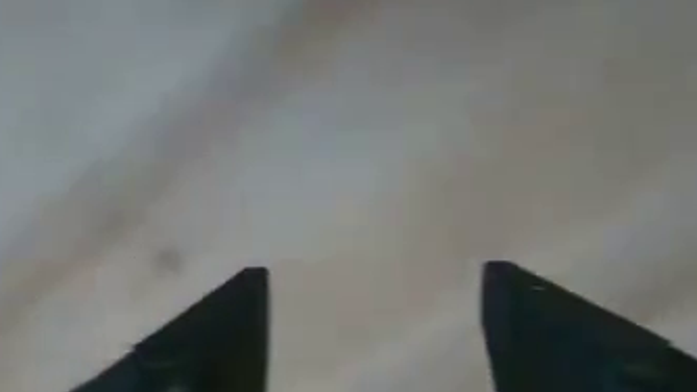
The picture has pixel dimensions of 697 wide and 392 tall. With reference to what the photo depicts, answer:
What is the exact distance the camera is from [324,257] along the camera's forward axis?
0.184 meters

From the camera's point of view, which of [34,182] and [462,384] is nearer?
[34,182]

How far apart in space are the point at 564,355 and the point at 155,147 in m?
0.118

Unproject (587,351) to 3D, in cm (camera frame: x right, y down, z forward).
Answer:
(2.5, 1.7, 7.4)

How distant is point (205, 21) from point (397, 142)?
0.054 meters

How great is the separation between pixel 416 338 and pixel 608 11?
10.3cm

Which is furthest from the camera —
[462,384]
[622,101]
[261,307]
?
[462,384]

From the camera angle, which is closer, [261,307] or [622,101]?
[261,307]

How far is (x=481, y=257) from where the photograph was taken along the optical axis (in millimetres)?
184

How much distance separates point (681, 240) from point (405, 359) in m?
0.082

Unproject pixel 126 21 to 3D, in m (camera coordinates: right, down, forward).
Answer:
(-0.051, -0.040, 0.150)

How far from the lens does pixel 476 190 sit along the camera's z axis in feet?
0.566

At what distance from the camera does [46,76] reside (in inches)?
6.18

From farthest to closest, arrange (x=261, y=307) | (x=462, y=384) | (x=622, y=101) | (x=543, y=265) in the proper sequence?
(x=462, y=384) > (x=543, y=265) > (x=622, y=101) > (x=261, y=307)

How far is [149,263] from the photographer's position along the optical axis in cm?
18.6

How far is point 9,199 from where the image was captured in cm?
17.6

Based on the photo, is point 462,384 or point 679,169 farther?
point 462,384

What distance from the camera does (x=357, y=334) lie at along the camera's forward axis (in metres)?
0.199

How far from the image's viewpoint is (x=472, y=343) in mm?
200

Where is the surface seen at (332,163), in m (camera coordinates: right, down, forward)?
(-0.004, -0.008, 0.169)

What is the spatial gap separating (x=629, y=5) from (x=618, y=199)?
5.0 cm

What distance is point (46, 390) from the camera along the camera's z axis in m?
0.214
